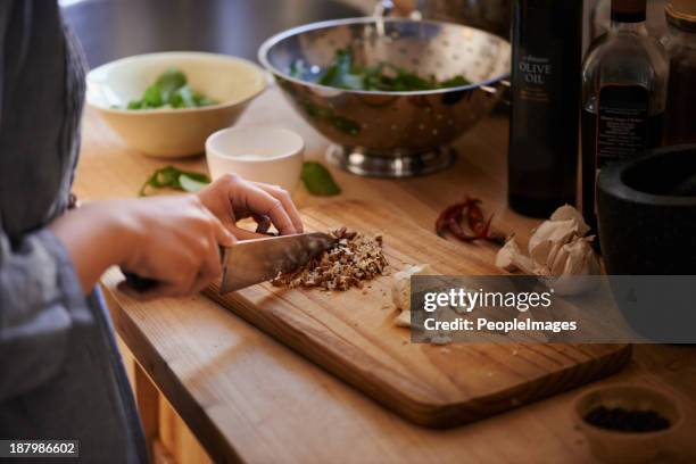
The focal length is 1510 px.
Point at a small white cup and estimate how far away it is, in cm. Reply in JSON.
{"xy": [257, 155], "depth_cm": 157.1}
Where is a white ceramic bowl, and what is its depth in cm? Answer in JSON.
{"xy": [168, 119], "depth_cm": 162.0}
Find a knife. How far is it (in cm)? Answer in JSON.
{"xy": [258, 259], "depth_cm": 131.2}
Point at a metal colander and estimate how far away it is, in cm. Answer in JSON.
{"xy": [382, 113], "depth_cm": 153.8}
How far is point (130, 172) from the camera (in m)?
1.65
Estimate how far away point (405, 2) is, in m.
1.79
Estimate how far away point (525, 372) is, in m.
1.21
